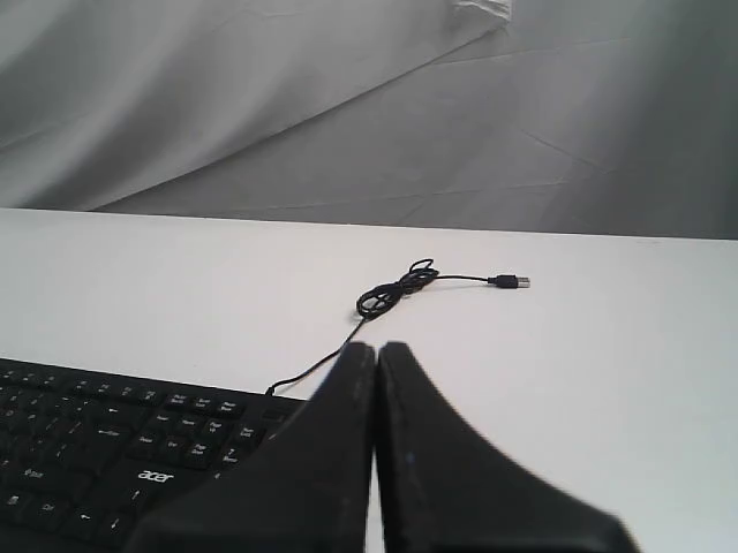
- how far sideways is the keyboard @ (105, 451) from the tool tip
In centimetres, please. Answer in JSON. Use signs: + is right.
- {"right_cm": -15.6}
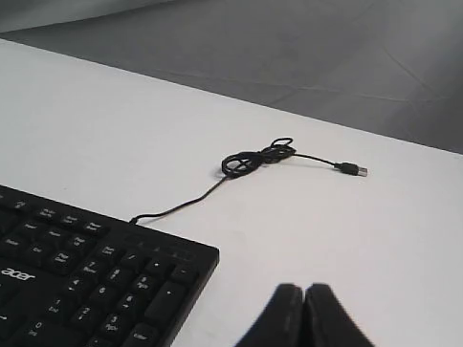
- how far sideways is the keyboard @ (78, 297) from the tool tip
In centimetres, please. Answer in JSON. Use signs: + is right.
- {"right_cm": -13.3}
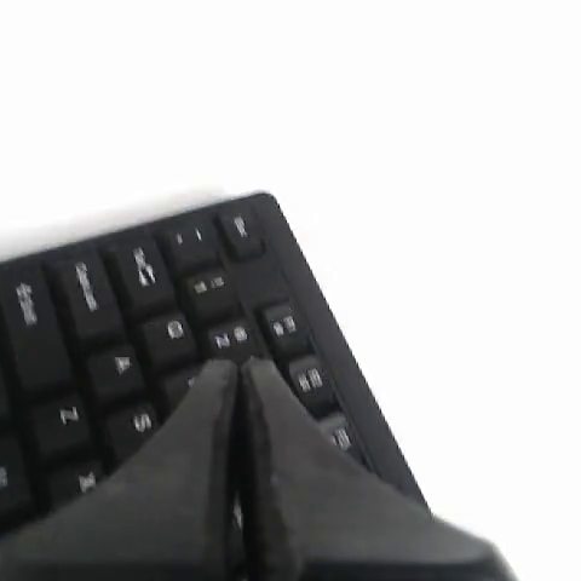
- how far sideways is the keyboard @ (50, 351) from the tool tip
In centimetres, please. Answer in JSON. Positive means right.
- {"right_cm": -5.6}
